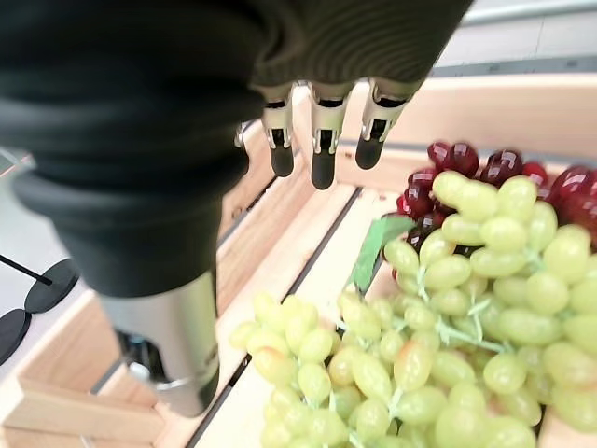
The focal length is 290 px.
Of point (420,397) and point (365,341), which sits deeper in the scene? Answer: Probably point (365,341).
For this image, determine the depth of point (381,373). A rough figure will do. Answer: It's about 17cm away.
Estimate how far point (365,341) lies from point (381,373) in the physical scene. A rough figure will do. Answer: 3cm or so.
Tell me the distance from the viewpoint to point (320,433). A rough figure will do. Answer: 18cm, roughly.
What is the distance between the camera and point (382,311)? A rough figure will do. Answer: It's about 20cm away.
